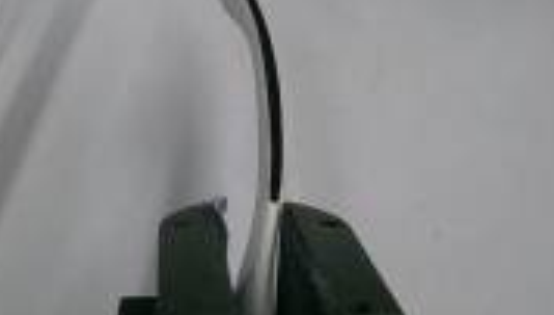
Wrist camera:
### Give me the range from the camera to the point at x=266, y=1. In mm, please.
It's 203 millimeters away.

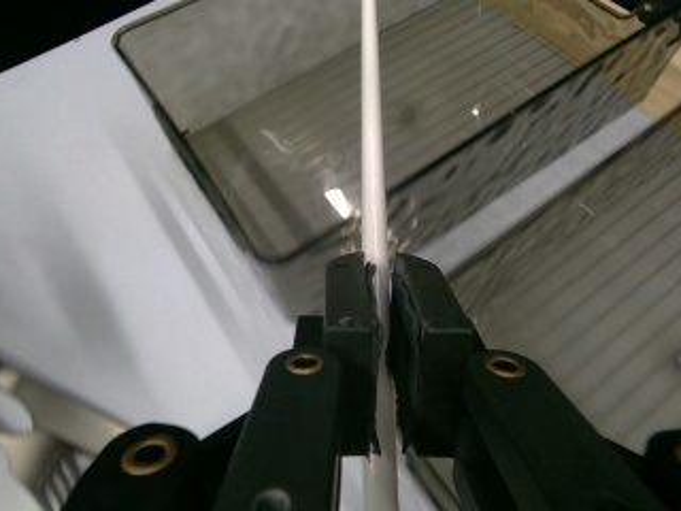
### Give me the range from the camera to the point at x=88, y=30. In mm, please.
It's 360 millimeters away.

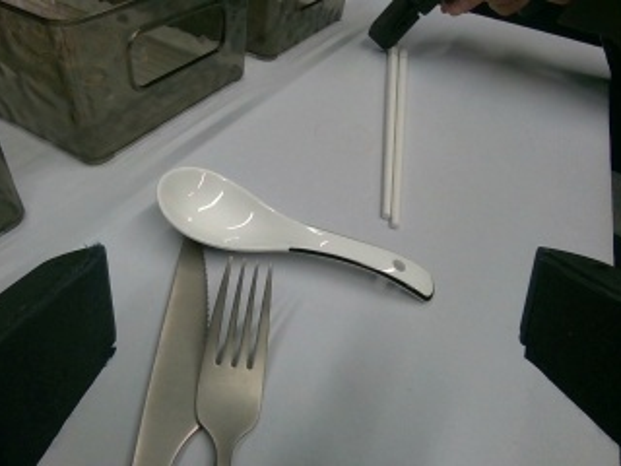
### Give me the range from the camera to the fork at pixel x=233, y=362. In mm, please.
It's 160 millimeters away.

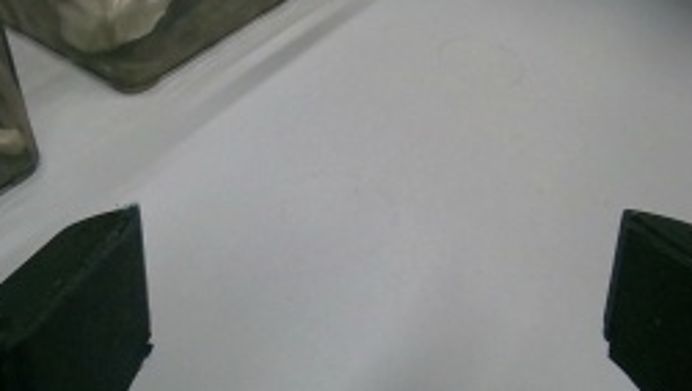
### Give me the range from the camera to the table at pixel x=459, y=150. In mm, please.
It's 236 millimeters away.

